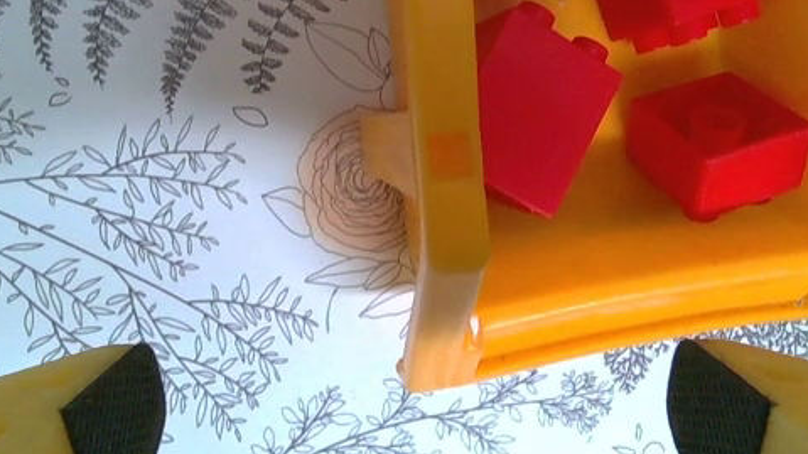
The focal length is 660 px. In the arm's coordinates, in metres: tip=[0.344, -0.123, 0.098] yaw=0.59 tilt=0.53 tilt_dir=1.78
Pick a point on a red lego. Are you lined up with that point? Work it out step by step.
Red lego: pixel (712, 140)
Where the gripper would land: (345, 275)
Error right in the image ~ 0.085 m
Error up in the image ~ 0.033 m
Image right, in the arm's axes = (cos(yaw), sin(yaw)) = (cos(0.59), sin(0.59)) = (0.831, 0.556)
Image up, in the arm's axes = (-sin(yaw), cos(yaw)) = (-0.556, 0.831)
Move = error right * image right + error up * image up = 0.085 * (0.831, 0.556) + 0.033 * (-0.556, 0.831) = (0.052, 0.075) m
Target = tip + move = (0.344, -0.123) + (0.052, 0.075) = (0.396, -0.048) m
Distance to move = sqrt(0.052**2 + 0.075**2) = 0.091 m
Lined up (within 0.02 m)? 0.091 >= 0.02, so no
